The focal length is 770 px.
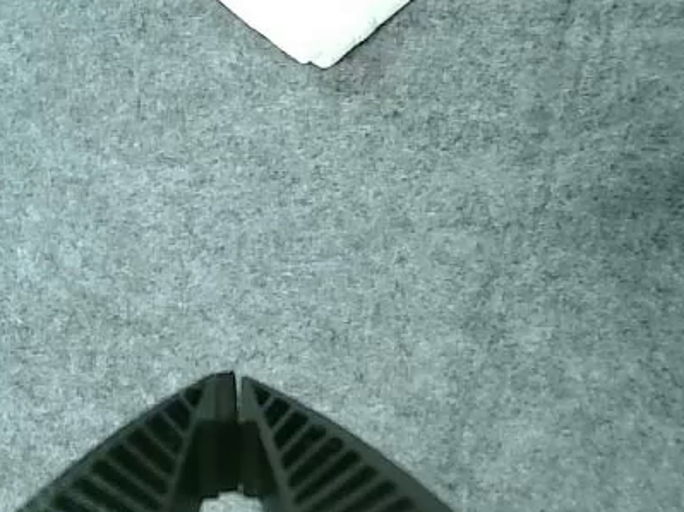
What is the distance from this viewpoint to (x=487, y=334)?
24.8cm

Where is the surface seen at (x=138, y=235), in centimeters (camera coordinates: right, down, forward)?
(-7.6, -0.8, 28.3)

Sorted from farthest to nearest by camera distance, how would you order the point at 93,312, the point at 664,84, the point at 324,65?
the point at 93,312, the point at 324,65, the point at 664,84

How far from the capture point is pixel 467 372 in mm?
250

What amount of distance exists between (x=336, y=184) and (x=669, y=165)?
0.100 meters

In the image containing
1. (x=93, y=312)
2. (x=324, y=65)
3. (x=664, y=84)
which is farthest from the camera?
(x=93, y=312)

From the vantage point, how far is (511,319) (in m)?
0.246

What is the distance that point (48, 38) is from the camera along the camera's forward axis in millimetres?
293

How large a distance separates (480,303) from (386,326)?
0.102ft

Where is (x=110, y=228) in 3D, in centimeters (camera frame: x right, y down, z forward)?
(-8.7, -1.0, 28.6)

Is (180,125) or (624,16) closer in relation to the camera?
(624,16)

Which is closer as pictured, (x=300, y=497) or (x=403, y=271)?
(x=300, y=497)

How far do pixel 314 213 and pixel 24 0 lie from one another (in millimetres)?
147

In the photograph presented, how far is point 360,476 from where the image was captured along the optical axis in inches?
3.92

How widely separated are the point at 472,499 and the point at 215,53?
0.174m

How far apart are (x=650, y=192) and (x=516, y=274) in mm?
45

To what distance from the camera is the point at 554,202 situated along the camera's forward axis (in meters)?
0.243

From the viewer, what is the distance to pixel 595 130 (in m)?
0.240

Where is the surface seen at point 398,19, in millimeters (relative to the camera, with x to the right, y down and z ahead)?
(18, -77, 256)

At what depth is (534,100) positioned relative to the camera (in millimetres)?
244

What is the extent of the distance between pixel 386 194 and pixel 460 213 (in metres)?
0.025

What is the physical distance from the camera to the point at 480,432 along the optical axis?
0.248m
